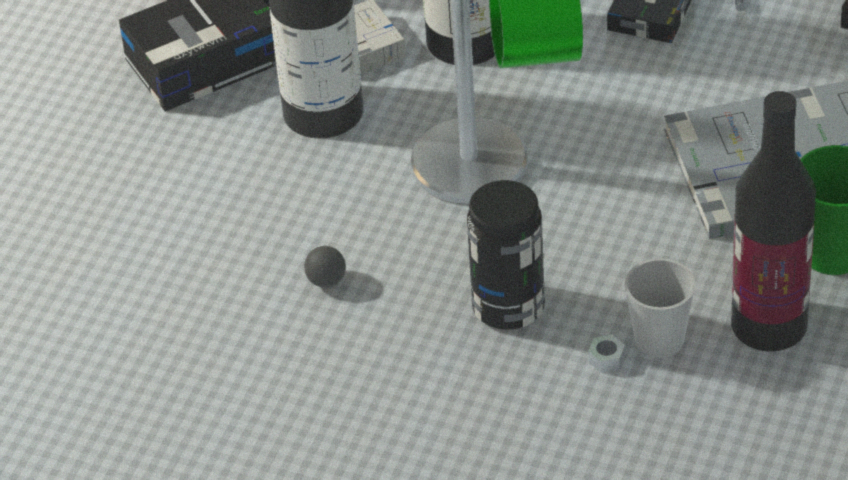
Q: Camera distance of the bottle located at <773, 236>? Reply in plain English.
A: From the viewpoint of this photo, the bottle located at <773, 236> is 271 cm away.
Q: Checking: how far is the cup located at <659, 305> from my camera right now? Reply in plain English.
A: Seen from the camera, the cup located at <659, 305> lies at a depth of 285 cm.
Q: Tell me the distance from the viewpoint to the ball located at <325, 266>. Reply in plain English.
A: The depth of the ball located at <325, 266> is 289 cm.
Q: What is the depth value of the jar located at <506, 254>? Reply in plain English.
A: The z-distance from the camera to the jar located at <506, 254> is 278 cm.
Q: Let me know the depth of the surface at <79, 184>. Reply in plain English.
A: The picture puts the surface at <79, 184> at a depth of 305 cm.
Q: 500 cm — is the surface at <172, 90> closer than that to the camera?
A: Yes.
Q: Compute the depth of the surface at <755, 305> in camera coordinates. Reply in plain English.
A: The picture puts the surface at <755, 305> at a depth of 279 cm.
